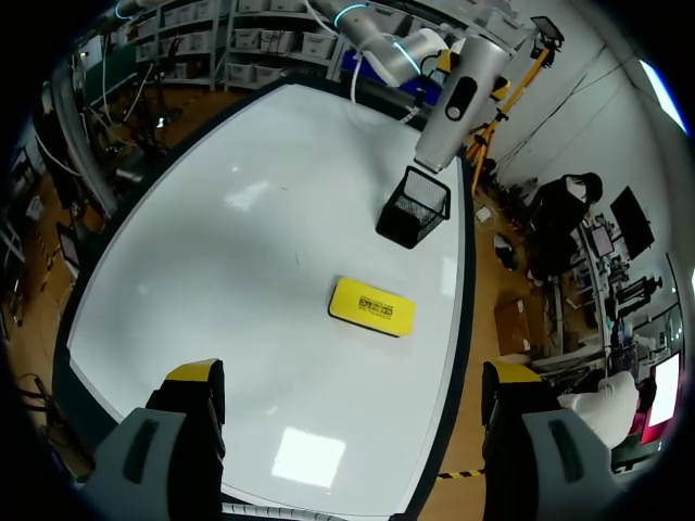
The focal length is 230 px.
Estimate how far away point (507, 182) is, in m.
2.18
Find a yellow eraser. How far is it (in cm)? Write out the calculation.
Pixel: (361, 304)
Edge pixels: (367, 327), (379, 290)
Size in pixels = sqrt((379 - 367)^2 + (327 - 290)^2) = 39 px
Physical size: about 5.0 cm
Distance = focal length * physical size / size in pixels = 230 * 5.0 / 39 = 29.5 cm
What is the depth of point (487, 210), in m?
1.79
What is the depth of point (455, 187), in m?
0.51
